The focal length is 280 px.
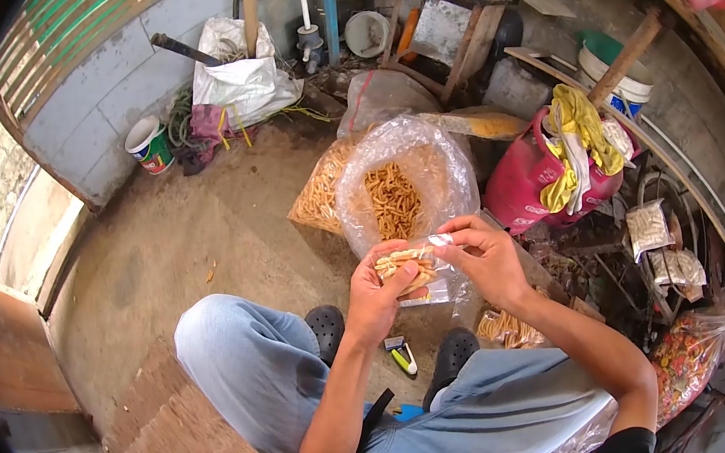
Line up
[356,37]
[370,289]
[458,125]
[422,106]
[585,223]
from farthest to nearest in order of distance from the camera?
[356,37], [585,223], [422,106], [458,125], [370,289]

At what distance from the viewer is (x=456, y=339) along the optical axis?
657mm

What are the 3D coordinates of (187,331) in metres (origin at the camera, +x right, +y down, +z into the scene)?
(-0.200, 0.115, 0.251)

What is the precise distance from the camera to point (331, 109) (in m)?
1.03

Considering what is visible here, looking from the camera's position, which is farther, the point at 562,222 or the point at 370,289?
the point at 562,222

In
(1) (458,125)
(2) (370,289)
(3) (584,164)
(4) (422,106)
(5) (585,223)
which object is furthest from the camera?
(5) (585,223)

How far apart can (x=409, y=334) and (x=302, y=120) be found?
843 millimetres

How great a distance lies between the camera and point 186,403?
1.956ft

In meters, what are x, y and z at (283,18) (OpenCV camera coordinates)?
(-0.393, -1.003, 1.017)

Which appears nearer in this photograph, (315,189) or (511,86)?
(315,189)

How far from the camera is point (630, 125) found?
18.83 inches

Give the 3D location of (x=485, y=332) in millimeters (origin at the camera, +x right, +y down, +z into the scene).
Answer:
(354, 307, 703)

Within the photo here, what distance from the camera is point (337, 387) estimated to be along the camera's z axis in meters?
0.32

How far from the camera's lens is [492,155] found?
86.4 centimetres

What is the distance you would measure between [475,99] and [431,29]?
378mm

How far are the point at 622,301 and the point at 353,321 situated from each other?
120.3cm

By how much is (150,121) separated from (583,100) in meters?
1.41

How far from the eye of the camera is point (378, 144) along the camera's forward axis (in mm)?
592

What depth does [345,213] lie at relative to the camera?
61.1 centimetres

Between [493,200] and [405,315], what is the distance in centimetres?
45.3

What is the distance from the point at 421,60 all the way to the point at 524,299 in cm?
133.8

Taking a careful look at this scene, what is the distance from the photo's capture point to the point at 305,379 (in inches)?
13.99

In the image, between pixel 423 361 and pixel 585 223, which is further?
pixel 585 223
